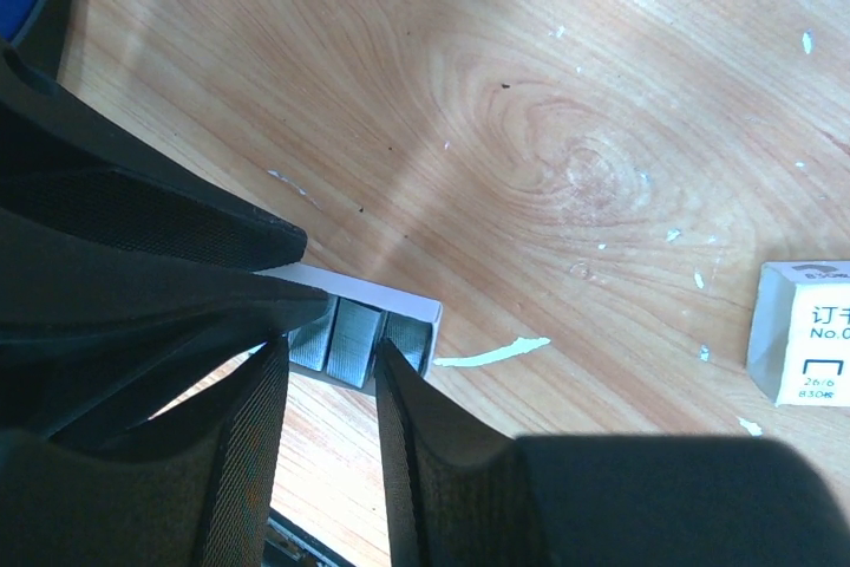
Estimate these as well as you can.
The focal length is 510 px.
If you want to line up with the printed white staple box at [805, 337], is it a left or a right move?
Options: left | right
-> right
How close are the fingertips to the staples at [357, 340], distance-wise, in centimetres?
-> 0.8 cm
